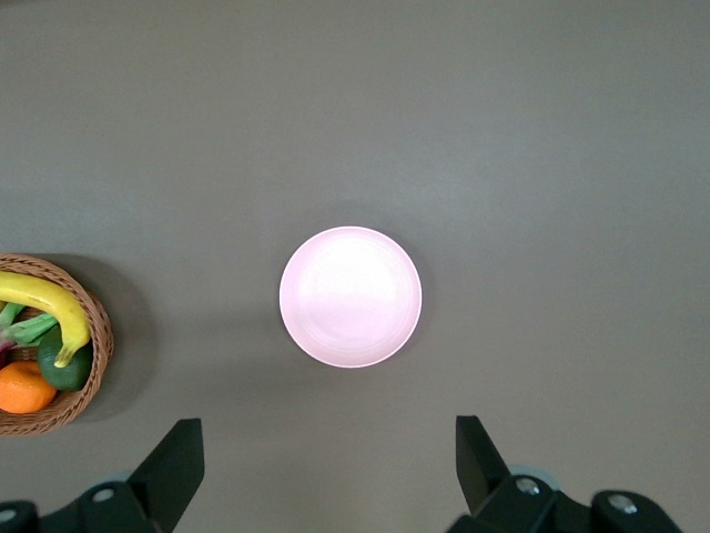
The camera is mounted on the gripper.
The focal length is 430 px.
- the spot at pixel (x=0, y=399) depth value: 55.5 centimetres
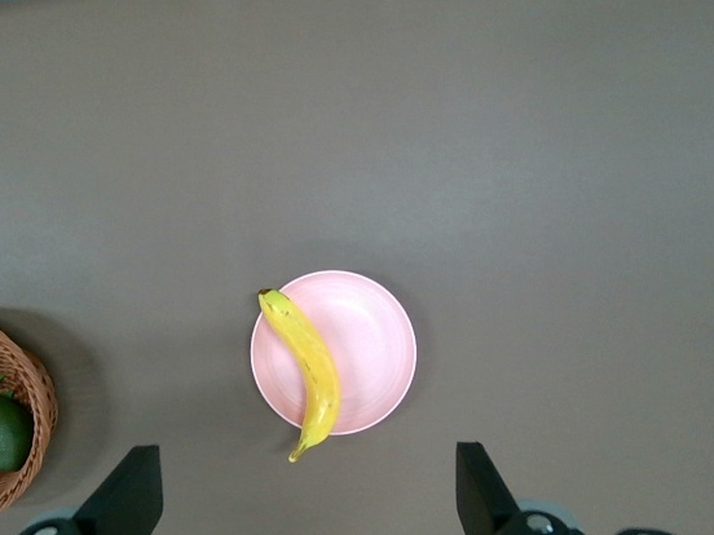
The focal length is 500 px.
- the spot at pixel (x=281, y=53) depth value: 61.0 centimetres
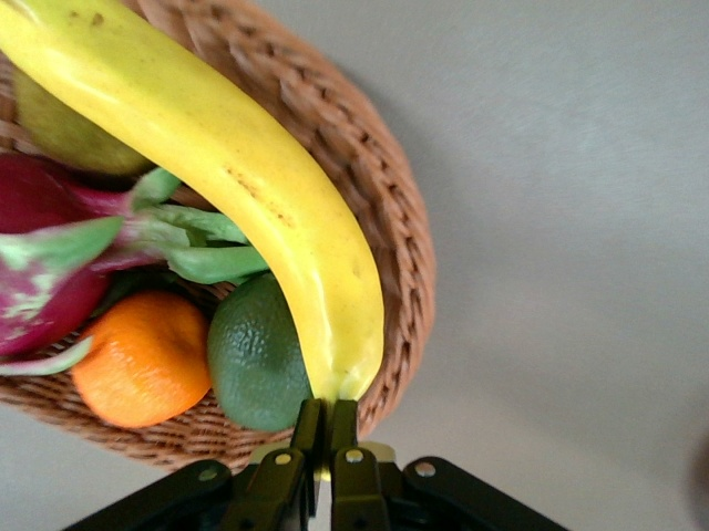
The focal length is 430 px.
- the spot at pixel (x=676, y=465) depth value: 29.3 centimetres
